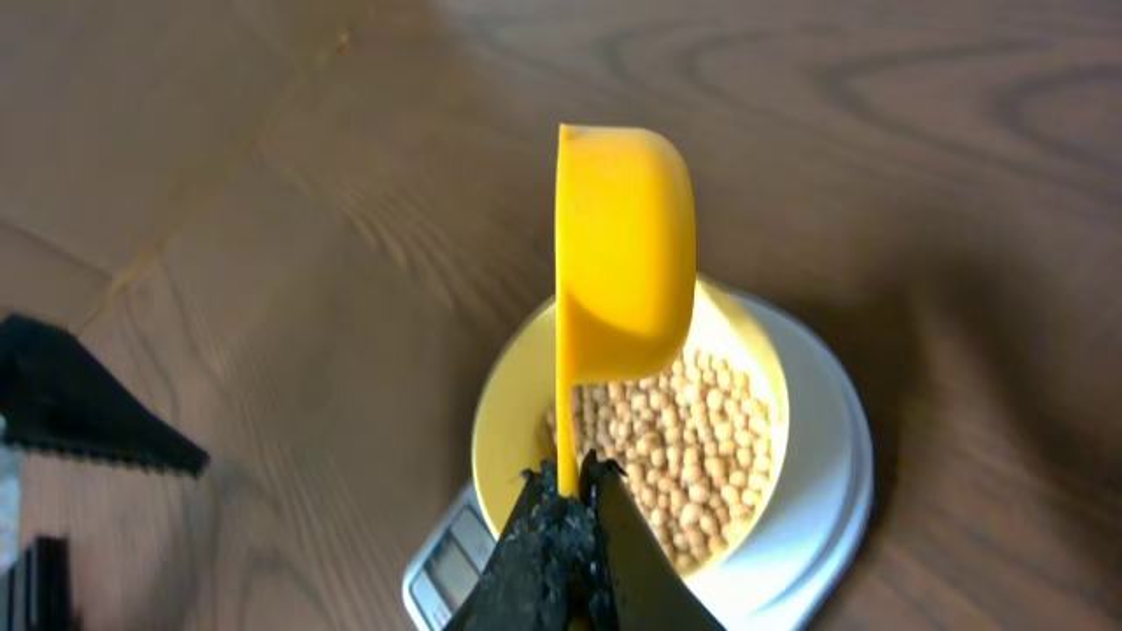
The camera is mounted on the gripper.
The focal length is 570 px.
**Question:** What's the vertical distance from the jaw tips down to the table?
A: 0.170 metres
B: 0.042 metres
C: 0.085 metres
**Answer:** A

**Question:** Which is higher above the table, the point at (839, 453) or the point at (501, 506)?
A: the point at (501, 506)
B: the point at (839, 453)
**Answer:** A

